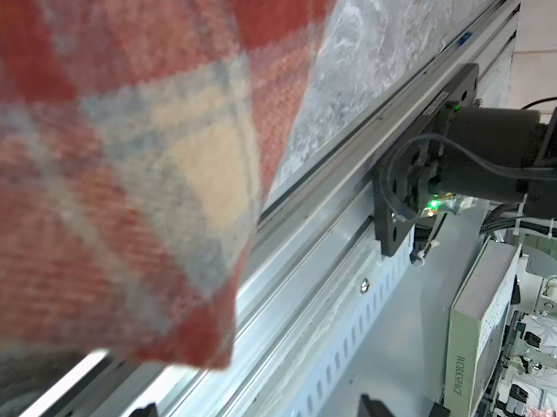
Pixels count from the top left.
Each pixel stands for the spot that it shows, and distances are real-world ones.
Measure how far the spot at (x=539, y=54) and the spot at (x=294, y=156) are from each other.
Approx. 50.1 cm.
Based on this photo, what's the distance between the spot at (x=277, y=403) and the spot at (x=280, y=197)?
Approx. 10.1 cm.
Which one is closer to the lens, the spot at (x=277, y=403) or the spot at (x=442, y=218), in this image?
The spot at (x=277, y=403).
Estimate the camera's range to the spot at (x=294, y=156).
Approx. 15.9 cm.
ok so the spot at (x=280, y=197) and the spot at (x=539, y=54), which one is further away from the camera in this shot
The spot at (x=539, y=54).
Checking: how far is the spot at (x=397, y=6) from my camera right now?
Approx. 20.8 cm.
